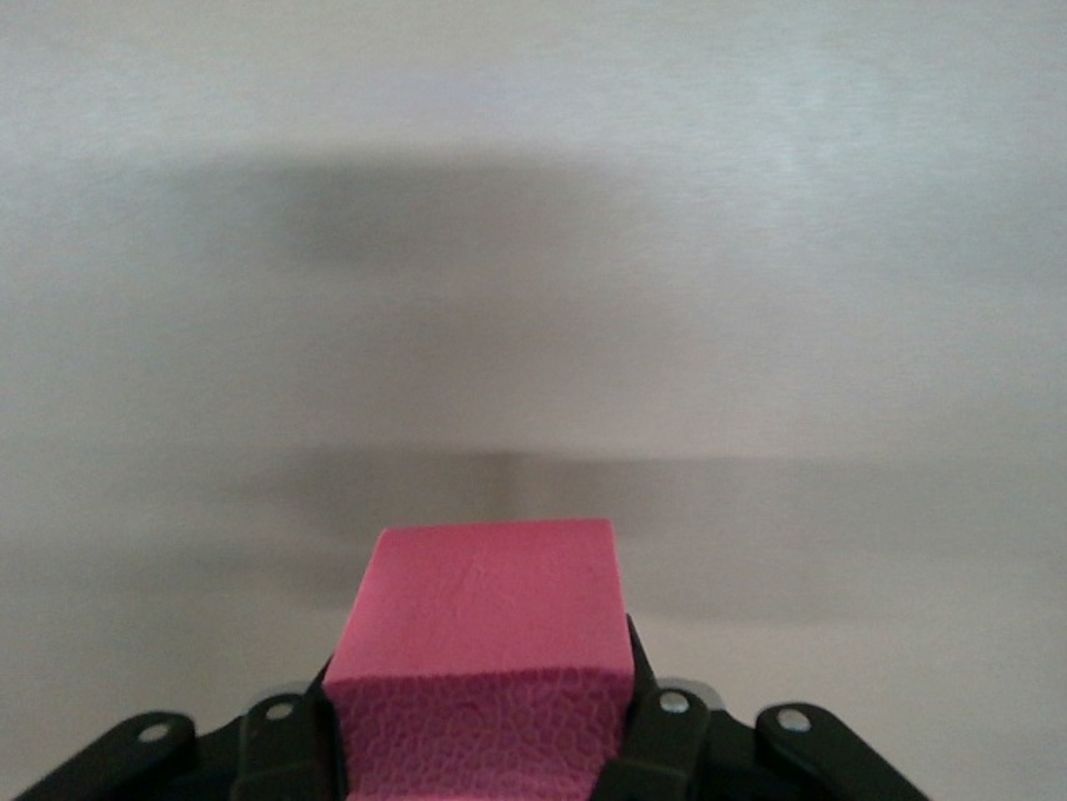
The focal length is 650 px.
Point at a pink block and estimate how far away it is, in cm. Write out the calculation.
Pixel: (479, 676)
Opposite edges: (332, 660), (631, 660)
Size in pixels = 631 − 332 = 299 px
Physical size ≈ 5.4 cm
Depth = focal length × physical size ÷ size in pixels = 650 × 5.4 ÷ 299 = 11.7 cm
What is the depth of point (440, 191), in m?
0.195
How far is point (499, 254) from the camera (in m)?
0.201
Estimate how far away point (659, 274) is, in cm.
20.0
